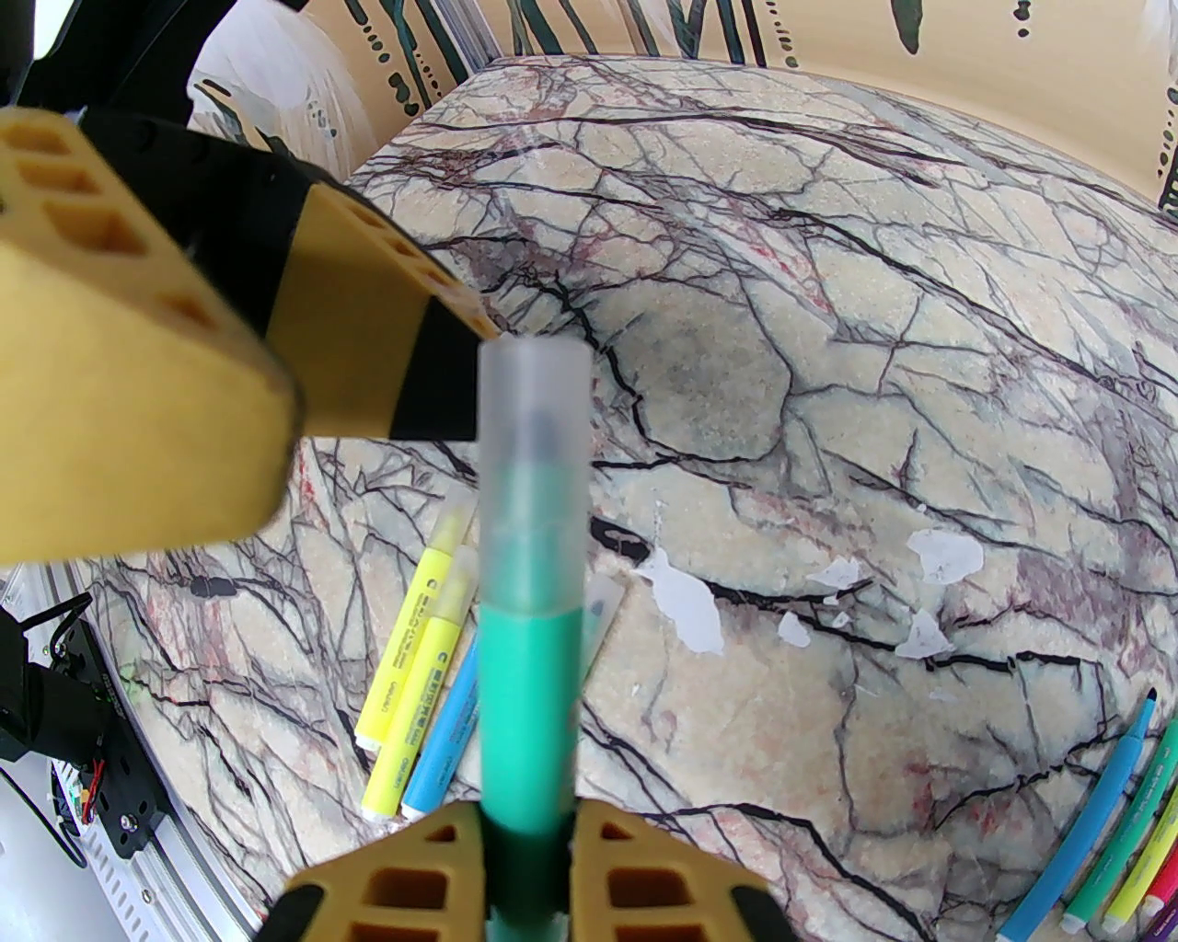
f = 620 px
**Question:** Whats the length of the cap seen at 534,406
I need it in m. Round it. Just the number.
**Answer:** 0.04

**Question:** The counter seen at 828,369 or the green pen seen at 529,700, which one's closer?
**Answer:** green pen

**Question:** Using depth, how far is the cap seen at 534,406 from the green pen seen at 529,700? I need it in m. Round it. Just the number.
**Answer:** 0.04

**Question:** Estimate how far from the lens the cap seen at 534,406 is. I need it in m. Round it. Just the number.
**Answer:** 0.08

